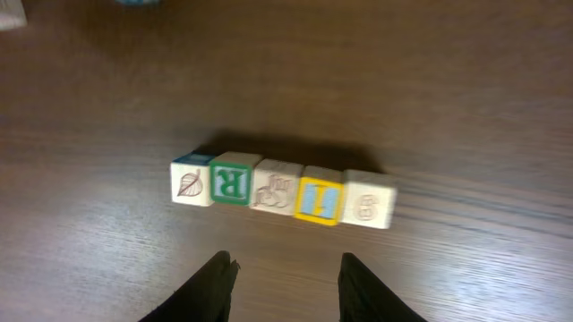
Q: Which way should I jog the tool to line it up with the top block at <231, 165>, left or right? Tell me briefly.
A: Should be left.
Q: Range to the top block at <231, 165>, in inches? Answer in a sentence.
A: The camera is 7.8 in from the top block at <231, 165>.
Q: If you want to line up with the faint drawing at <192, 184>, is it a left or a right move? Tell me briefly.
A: From what I can see, left.
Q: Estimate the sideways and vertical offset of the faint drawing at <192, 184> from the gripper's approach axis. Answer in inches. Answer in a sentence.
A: The in-plane displacement from the gripper axis to the faint drawing at <192, 184> amounts to 2.6 in left and 1.2 in down.
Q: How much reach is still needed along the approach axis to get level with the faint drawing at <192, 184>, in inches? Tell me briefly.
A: Looks like 4.3 in.
